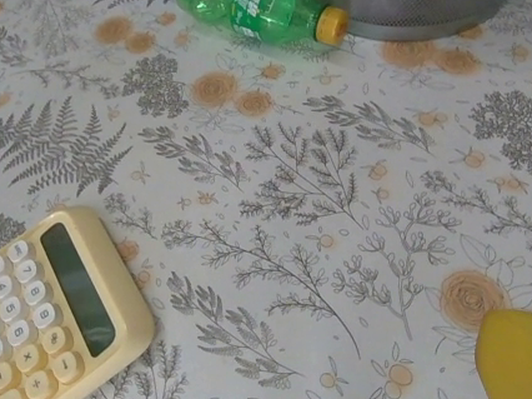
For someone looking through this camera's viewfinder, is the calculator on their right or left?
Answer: left
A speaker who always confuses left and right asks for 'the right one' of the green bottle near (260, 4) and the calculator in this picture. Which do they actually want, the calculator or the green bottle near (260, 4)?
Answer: the calculator
